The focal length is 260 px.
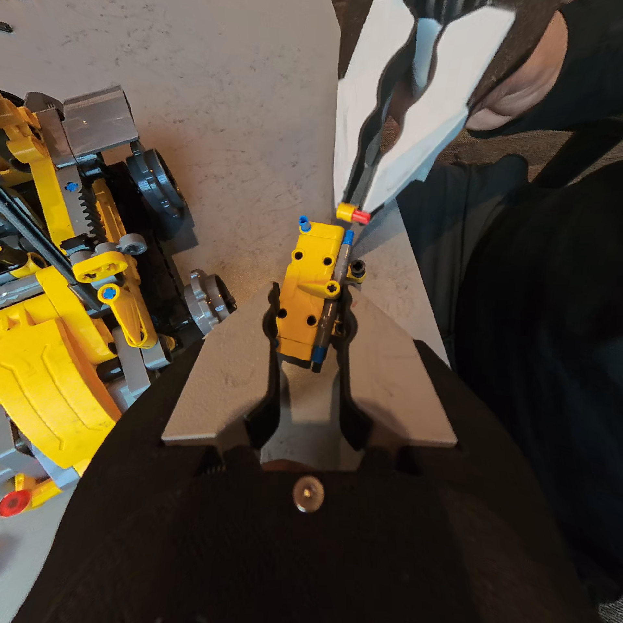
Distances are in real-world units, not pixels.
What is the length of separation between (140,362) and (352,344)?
0.083 metres

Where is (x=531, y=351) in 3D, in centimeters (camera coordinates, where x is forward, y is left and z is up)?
(19.0, -16.0, -2.9)

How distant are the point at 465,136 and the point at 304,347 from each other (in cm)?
136.8

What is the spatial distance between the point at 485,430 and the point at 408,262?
0.392 feet

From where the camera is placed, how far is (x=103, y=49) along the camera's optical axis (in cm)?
19.2

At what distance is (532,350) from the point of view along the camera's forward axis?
190 mm

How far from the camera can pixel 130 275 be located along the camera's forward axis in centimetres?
10.8

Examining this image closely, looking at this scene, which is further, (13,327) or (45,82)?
(45,82)

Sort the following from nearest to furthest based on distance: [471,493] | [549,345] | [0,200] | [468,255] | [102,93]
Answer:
1. [471,493]
2. [0,200]
3. [102,93]
4. [549,345]
5. [468,255]

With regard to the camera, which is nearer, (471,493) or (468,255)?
(471,493)

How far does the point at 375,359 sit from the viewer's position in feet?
0.280

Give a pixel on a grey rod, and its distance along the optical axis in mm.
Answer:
[332,303], 132 mm

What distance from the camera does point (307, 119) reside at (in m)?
0.190

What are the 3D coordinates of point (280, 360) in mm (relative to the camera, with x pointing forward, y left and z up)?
(146, 17, -27)

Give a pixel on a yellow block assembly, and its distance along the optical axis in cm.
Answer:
[312,293], 13.2 cm

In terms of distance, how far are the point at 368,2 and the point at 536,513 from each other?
20.6 centimetres

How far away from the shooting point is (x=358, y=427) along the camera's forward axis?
0.232 feet

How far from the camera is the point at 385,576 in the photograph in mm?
41

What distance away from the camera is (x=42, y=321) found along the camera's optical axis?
94mm
